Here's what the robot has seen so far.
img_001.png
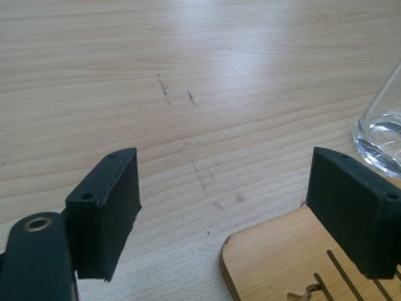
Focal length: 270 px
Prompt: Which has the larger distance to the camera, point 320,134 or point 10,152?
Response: Point 320,134

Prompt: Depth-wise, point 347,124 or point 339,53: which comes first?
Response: Point 347,124

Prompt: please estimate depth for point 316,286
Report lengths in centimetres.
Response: 14.0 cm

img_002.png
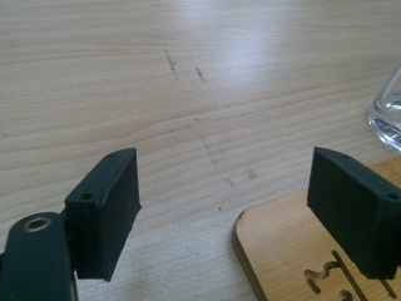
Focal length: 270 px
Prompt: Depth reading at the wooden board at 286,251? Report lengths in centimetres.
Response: 13.5 cm

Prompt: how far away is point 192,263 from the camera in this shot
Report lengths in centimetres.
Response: 13.8 cm

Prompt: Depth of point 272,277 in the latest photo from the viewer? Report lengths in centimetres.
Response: 12.6 cm

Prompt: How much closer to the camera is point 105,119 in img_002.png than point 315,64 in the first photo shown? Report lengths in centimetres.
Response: 10.7 cm

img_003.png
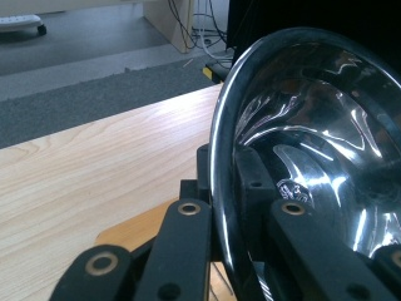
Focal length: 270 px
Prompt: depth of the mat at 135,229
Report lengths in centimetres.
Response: 26.8 cm

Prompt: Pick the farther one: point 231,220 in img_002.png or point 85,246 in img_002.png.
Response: Point 231,220 in img_002.png

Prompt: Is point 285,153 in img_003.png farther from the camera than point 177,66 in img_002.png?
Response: No

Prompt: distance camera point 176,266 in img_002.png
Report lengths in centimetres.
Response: 13.7 cm

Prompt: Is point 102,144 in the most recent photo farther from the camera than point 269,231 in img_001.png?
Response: Yes

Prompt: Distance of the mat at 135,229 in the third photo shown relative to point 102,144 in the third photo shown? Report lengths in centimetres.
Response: 12.5 cm

